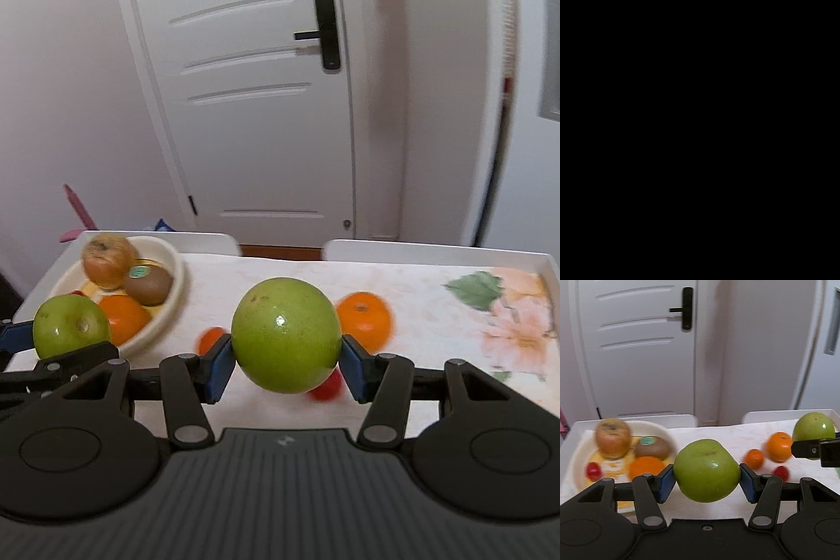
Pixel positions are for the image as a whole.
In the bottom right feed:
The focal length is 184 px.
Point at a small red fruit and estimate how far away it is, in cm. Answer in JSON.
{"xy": [593, 470], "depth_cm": 25.1}
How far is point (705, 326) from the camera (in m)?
1.030
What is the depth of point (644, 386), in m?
1.215
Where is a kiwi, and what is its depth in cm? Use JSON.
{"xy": [652, 448], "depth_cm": 28.9}
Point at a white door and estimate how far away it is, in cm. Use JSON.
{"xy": [636, 329], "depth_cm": 96.4}
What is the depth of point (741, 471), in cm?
13.1
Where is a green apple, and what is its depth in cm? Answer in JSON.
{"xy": [707, 470], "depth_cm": 11.8}
